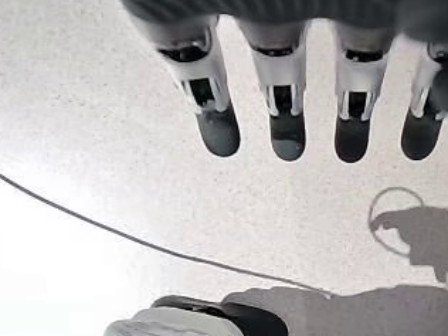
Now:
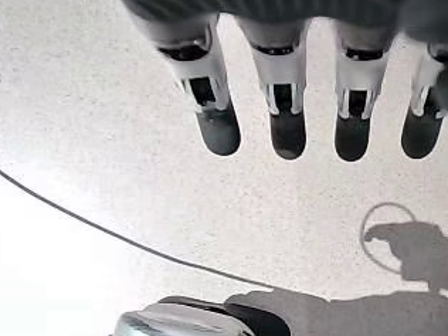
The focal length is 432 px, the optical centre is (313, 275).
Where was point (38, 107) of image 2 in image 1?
[28, 110]
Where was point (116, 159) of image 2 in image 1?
[108, 161]
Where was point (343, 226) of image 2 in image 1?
[340, 221]
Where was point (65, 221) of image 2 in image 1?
[59, 225]
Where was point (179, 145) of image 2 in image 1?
[170, 144]
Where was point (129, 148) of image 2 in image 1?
[120, 149]
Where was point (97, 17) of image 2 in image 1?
[82, 17]
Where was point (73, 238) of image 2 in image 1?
[67, 242]
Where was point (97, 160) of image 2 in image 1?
[88, 163]
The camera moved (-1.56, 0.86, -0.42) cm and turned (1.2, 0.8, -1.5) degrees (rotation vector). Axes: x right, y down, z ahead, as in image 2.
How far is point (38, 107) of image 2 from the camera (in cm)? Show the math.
In image 1: (28, 110)
Lens distortion: too large to triangulate
Depth by eye ≈ 60.6 cm
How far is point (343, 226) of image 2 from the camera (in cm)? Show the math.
In image 1: (340, 221)
Lens distortion: small
Without the rotation = (340, 221) rotated by (-1.2, -0.8, 1.5) degrees = (335, 231)
Disparity in x = 335 − 343 = -8 px, too small to triangulate
Depth by eye ≈ 73.5 cm
